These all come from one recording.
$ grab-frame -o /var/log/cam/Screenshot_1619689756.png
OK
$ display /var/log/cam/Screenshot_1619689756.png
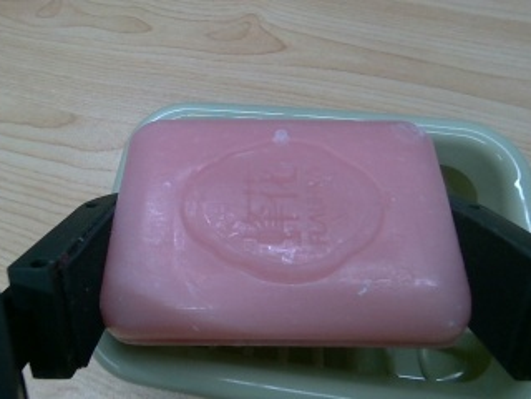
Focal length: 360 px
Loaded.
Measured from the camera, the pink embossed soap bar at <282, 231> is 0.072 metres away.
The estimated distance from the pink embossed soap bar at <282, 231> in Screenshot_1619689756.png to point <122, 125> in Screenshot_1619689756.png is 0.112 metres.
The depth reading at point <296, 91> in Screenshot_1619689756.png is 0.158 metres.
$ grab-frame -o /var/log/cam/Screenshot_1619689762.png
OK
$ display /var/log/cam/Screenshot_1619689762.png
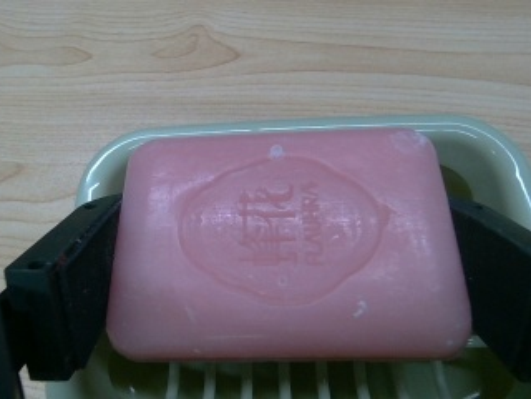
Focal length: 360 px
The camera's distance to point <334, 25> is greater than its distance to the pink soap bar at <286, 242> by 0.089 metres.
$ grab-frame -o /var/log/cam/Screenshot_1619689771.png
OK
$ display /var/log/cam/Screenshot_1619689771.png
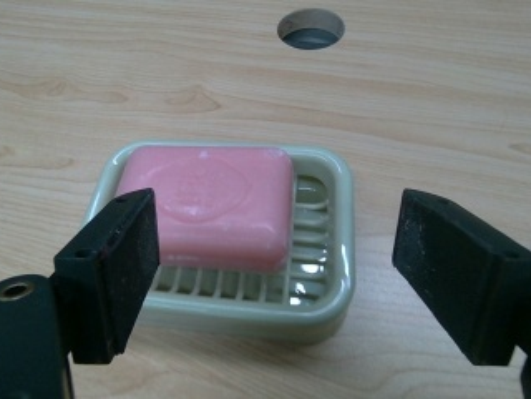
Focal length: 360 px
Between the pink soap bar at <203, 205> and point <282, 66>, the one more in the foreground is the pink soap bar at <203, 205>.
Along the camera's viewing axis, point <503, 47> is 0.251 metres out.
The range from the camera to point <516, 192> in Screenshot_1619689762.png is 0.094 metres.
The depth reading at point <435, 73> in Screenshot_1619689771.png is 0.241 metres.
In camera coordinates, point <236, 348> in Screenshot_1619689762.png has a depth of 0.066 metres.
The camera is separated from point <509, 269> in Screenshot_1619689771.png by 0.069 metres.
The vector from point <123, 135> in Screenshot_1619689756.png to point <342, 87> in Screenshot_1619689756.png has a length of 0.097 metres.
